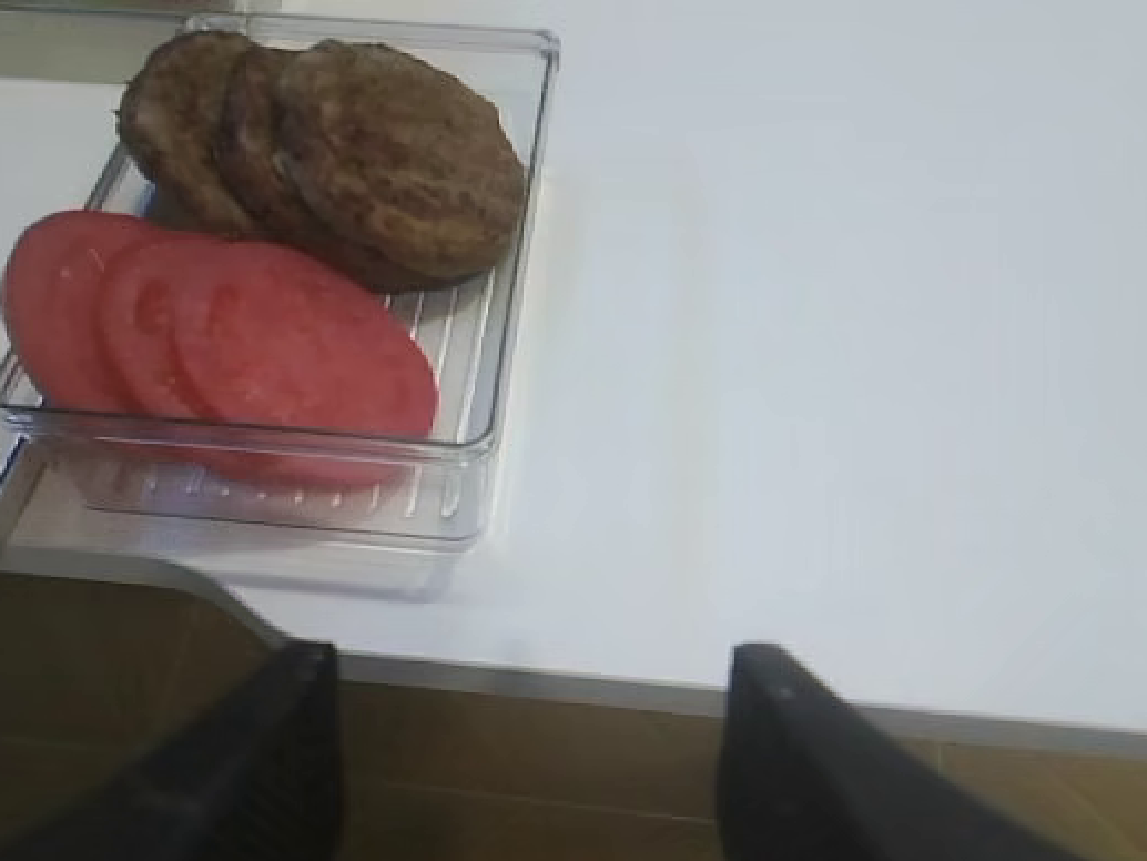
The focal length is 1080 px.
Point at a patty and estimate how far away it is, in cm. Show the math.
Pixel: (400, 156)
Endpoints: (278, 99), (521, 215)
Span in pixels = √((521 - 278)² + (215 - 99)²) = 269 px
Real span ≈ 8.6 cm
Depth = focal length · real span / span in pixels = 1080 · 8.6 / 269 = 34.5 cm
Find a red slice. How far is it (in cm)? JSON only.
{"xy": [58, 256], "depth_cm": 29.7}
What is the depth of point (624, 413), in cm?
34.6
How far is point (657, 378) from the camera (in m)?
0.355
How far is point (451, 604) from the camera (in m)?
0.306
